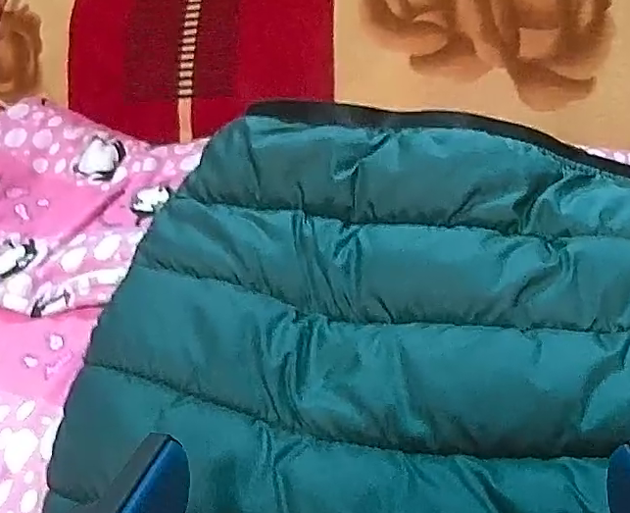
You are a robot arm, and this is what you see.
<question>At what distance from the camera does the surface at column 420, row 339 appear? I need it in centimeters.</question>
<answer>16.7</answer>
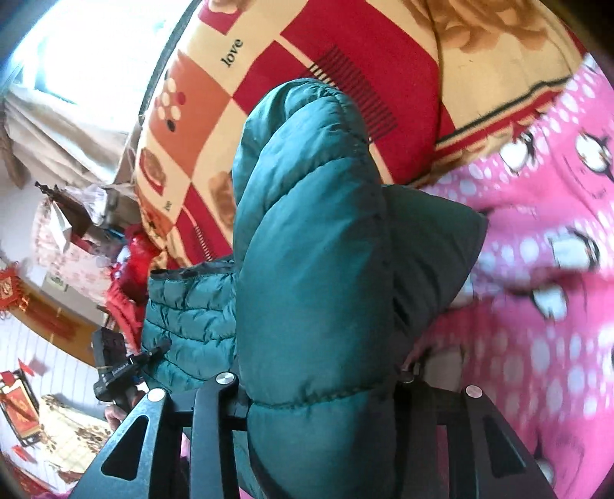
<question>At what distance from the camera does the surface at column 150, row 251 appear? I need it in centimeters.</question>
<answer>78.9</answer>
